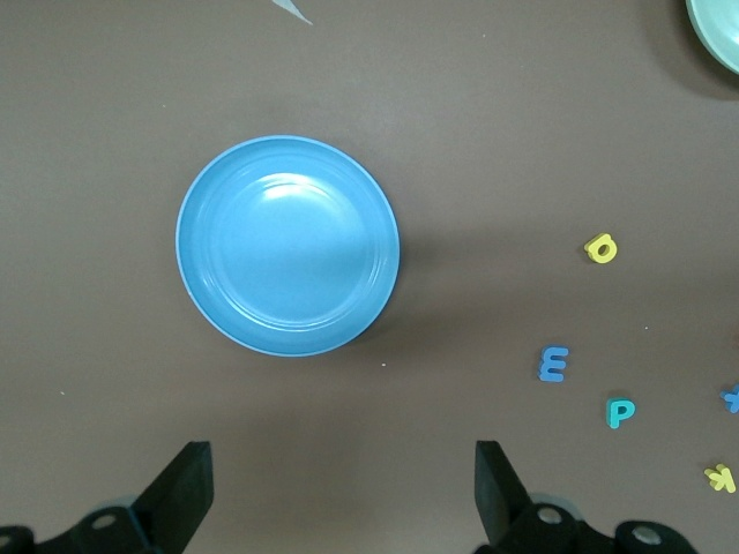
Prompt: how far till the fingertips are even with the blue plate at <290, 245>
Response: 25.5 cm

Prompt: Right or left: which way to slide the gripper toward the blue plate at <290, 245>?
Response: Left

